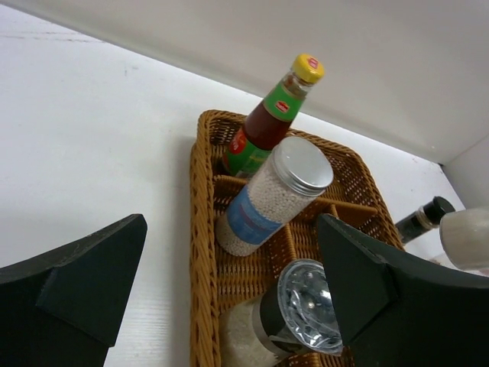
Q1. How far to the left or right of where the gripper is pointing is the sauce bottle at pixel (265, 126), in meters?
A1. About 0.03 meters right, I think.

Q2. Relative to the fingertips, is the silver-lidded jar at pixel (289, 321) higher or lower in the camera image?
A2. The silver-lidded jar at pixel (289, 321) is lower in the camera image.

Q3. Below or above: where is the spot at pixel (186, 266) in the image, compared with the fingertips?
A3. In the image, the spot at pixel (186, 266) is below the fingertips.

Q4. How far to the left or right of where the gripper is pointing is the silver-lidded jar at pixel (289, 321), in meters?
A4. About 0.04 meters right, I think.

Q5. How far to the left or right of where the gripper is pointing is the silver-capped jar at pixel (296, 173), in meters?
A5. About 0.05 meters right, I think.

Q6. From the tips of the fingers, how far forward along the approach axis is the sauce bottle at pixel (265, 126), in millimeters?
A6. Still 187 millimeters.

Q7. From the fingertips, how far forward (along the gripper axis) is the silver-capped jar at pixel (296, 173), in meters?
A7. That'd be 0.08 meters.

